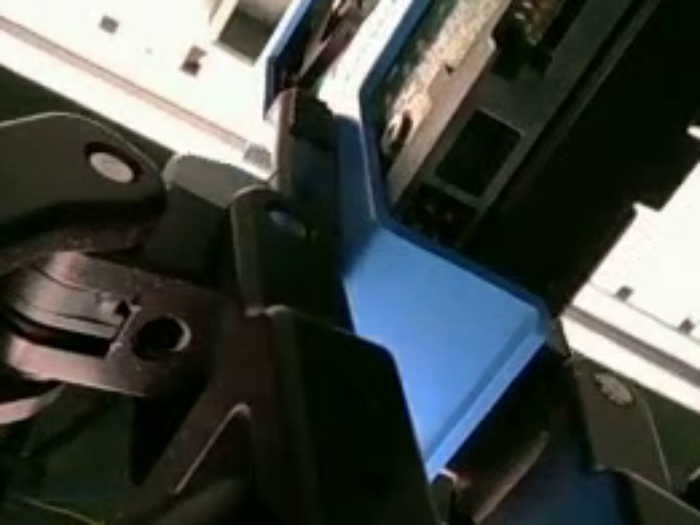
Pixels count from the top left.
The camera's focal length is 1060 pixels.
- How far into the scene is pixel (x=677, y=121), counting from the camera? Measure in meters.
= 0.125
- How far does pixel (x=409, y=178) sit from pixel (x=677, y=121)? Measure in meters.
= 0.033
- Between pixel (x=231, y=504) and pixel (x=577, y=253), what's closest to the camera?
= pixel (x=231, y=504)
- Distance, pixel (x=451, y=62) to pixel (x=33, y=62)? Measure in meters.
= 0.375
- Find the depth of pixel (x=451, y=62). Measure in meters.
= 0.138
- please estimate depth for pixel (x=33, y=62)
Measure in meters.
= 0.473
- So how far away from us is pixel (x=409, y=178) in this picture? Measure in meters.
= 0.134
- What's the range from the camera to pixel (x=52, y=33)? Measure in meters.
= 0.468
